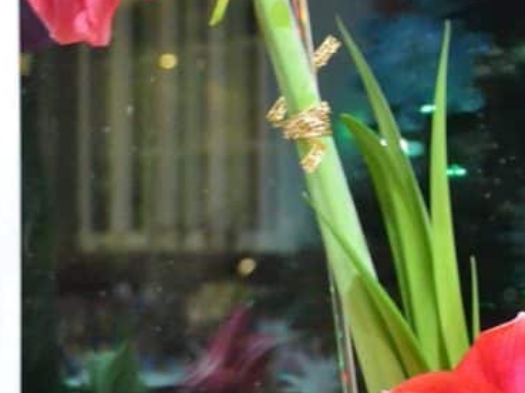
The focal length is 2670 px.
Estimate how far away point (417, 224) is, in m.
1.502
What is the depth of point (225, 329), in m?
1.874
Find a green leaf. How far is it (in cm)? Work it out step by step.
Location: (444, 227)
Edge pixels: (447, 22), (453, 363)
Size in the image = √((453 − 447)² + (363 − 22)²) = 341 px
True size ≈ 19.2 cm
Distance = focal length × true size ÷ size in the image = 2670 × 19.2 ÷ 341 = 150.3 cm
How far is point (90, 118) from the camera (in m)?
1.869
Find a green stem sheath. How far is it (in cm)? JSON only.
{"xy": [298, 100], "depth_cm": 151.1}
